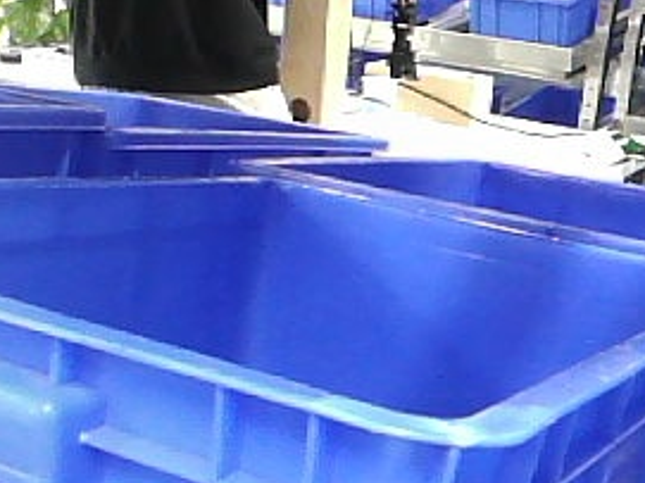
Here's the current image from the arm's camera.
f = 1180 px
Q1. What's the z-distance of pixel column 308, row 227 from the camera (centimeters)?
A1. The camera is 74.2 centimetres from pixel column 308, row 227.

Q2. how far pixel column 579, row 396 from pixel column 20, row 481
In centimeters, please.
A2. Estimated: 15.0 centimetres.

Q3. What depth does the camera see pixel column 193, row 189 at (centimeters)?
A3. It's 69.3 centimetres away.

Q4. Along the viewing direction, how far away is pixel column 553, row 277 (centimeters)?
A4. Maybe 66.4 centimetres.

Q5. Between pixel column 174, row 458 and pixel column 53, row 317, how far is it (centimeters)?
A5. It's about 5.3 centimetres.

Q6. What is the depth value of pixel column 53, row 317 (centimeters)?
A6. 32.2 centimetres, roughly.

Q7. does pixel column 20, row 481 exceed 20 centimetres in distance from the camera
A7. Yes.

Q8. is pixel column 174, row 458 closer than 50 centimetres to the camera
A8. Yes.

